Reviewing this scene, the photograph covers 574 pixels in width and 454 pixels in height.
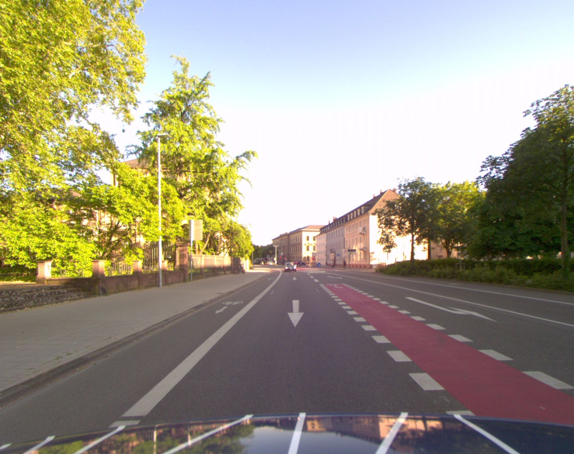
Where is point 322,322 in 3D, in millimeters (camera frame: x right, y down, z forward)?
(988, 2568, 7830)

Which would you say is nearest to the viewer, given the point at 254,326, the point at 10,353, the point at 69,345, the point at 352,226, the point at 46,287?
the point at 10,353

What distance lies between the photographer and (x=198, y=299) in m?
12.7

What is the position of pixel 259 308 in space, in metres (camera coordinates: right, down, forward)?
(-0.94, 2.91, 10.50)

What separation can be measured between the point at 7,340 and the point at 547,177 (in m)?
22.4

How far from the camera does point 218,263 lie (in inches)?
1193

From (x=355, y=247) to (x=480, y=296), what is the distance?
5742cm

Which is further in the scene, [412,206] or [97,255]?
[412,206]

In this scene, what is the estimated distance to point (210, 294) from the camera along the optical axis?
1462 cm

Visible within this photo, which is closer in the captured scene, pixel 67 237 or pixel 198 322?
pixel 198 322

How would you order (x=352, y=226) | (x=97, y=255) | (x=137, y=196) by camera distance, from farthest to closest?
(x=352, y=226) → (x=97, y=255) → (x=137, y=196)

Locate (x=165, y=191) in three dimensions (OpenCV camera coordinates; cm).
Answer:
(-699, -196, 1829)

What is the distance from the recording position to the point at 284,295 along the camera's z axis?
47.3ft

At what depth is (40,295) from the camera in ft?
36.1

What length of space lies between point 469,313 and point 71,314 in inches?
468

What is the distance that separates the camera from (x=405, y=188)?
3033 centimetres

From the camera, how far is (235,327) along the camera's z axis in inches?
297

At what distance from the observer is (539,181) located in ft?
49.3

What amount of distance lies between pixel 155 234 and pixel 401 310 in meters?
12.8

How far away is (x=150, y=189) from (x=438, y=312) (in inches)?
646

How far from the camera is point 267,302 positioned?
12.0m

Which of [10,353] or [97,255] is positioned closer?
[10,353]

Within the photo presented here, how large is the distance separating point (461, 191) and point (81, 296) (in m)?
48.7
